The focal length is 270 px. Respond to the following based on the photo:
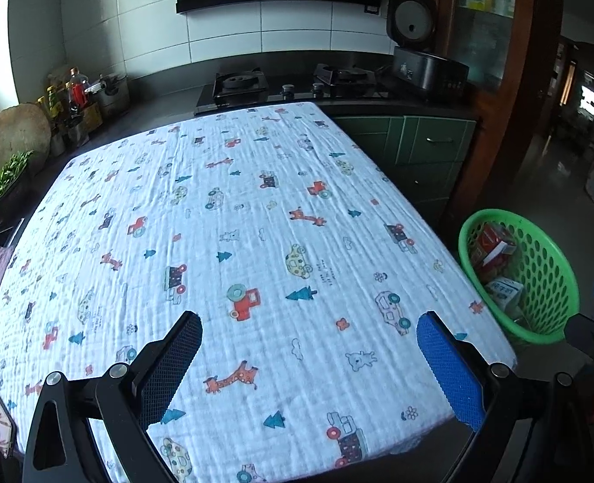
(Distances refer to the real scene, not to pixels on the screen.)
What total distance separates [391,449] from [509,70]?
1.219 meters

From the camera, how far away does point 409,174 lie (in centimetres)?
101.1

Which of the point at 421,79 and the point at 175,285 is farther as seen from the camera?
the point at 421,79

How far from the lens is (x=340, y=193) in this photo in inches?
15.59

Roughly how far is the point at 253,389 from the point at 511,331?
31.0cm

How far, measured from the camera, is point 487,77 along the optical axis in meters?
0.801

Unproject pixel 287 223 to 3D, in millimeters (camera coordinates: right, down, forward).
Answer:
(-13, -23, 352)

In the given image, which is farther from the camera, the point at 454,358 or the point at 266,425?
the point at 266,425

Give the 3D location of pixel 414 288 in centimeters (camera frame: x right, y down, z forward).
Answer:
(13.1, 5.4, 27.6)

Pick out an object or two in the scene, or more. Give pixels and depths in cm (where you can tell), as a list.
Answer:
- red-white box (491, 244): 36.8 cm
- patterned tablecloth (243, 227): 34.8 cm
- basket (545, 279)

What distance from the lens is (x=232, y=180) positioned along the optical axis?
42.7 centimetres

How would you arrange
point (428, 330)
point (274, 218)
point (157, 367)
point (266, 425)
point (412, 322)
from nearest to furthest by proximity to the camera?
point (157, 367)
point (428, 330)
point (266, 425)
point (412, 322)
point (274, 218)

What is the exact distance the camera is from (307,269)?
0.984 feet

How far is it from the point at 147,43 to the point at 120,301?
1186mm

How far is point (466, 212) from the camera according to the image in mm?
1133

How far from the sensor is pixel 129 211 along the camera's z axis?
0.383m

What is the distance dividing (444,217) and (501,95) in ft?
2.425

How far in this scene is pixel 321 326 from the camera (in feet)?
0.824
